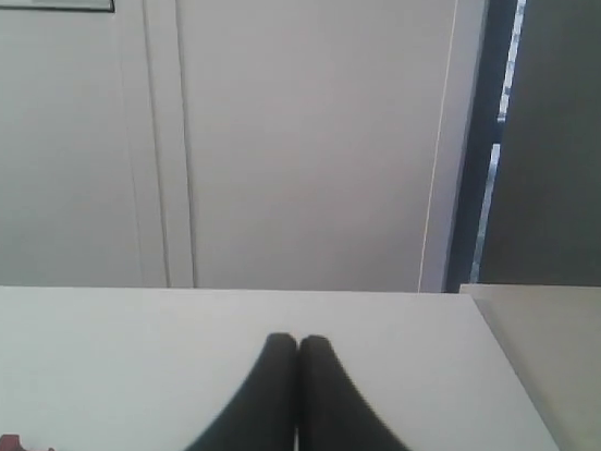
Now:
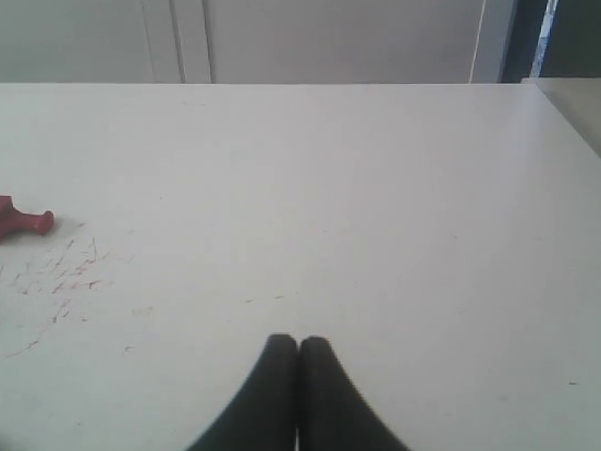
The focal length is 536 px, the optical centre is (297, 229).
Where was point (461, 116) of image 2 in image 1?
[408, 331]
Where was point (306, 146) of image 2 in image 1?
hidden
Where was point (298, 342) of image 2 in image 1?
on the gripper
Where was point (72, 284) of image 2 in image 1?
out of view
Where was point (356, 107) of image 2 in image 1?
[320, 319]
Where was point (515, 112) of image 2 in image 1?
[453, 328]
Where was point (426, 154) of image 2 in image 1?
[378, 375]
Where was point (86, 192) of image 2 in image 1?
[83, 421]
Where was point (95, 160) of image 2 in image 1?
[91, 383]
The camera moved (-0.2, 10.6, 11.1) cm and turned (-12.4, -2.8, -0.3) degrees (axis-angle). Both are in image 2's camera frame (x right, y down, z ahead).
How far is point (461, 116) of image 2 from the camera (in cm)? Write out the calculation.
In image 1: (408, 331)
Lens distortion: small
With the camera's turn undone = (408, 331) rotated by (12.4, 2.8, 0.3) degrees = (433, 215)
Parallax in y = 215 - 116 = 99 px
Pixels from centre = 215 - 229 = -14 px
Depth = (focal length * move down - pixels from centre * move ahead) / parallax = (536 * 10.6 - (-14) * 11.1) / 99 = (5681.6 - (-155.4)) / 99 = 5837 / 99 = 59.0 cm
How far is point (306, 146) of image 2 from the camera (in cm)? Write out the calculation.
In image 1: hidden, so can't triangulate
Estimated depth ~ 55.5 cm
